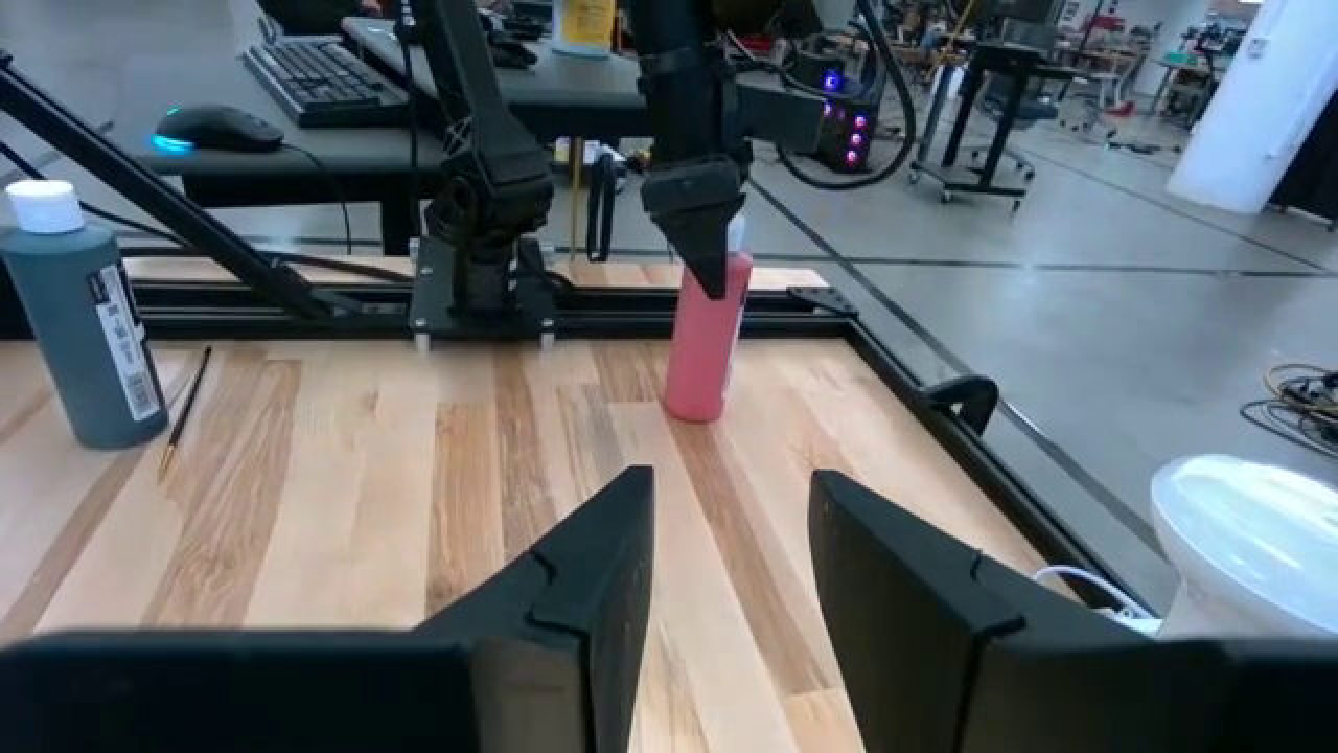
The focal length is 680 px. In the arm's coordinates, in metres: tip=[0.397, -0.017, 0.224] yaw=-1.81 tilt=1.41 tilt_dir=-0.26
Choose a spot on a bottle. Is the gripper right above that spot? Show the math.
Bottle: at (707, 321)
Where the gripper would land: below the picture
Error right in the picture: about 0.034 m
Error up in the picture: about 0.375 m
Picture right, in the arm's axes = (cos(yaw), sin(yaw)) = (cos(-1.81), sin(-1.81)) = (-0.237, -0.972)
Picture up, in the arm's axes = (-sin(yaw), cos(yaw)) = (0.972, -0.237)
Move = error right * picture right + error up * picture up = 0.034 * (-0.237, -0.972) + 0.375 * (0.972, -0.237) = (0.356, -0.122) m
Target = tip + move = (0.397, -0.017) + (0.356, -0.122) = (0.753, -0.139) m
Length of the move = sqrt(0.356^2 + (-0.122)^2) = 0.376 m
Lined up (within 0.02 m)? 0.376 >= 0.02, so no
